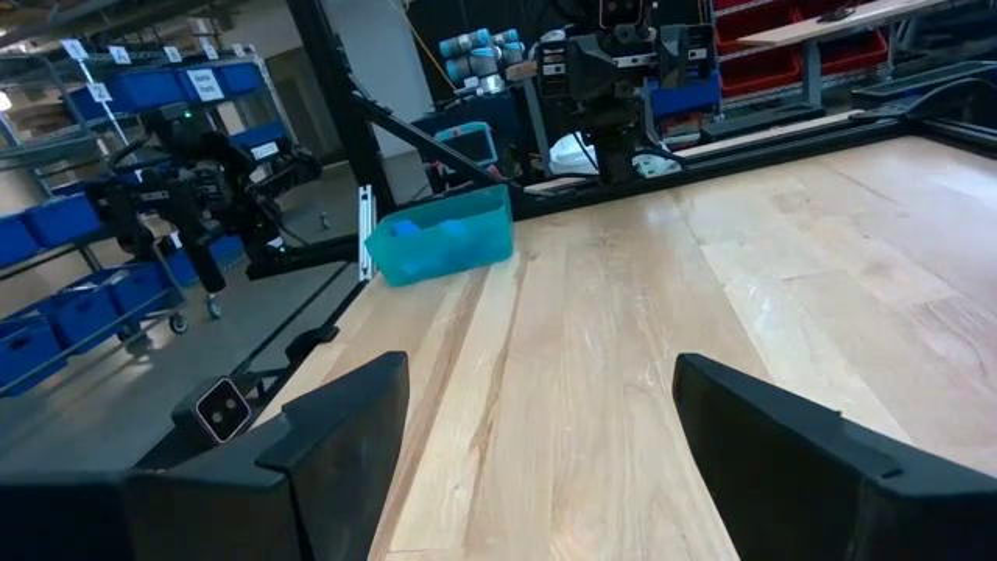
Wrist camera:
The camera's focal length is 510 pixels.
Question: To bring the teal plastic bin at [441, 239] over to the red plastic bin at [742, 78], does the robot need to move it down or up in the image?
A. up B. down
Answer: A. up

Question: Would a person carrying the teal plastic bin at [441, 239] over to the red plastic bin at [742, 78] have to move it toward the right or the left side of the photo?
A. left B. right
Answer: B. right

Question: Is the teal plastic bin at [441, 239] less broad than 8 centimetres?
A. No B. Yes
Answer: A. No

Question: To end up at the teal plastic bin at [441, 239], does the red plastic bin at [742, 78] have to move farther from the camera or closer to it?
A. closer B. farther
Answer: A. closer

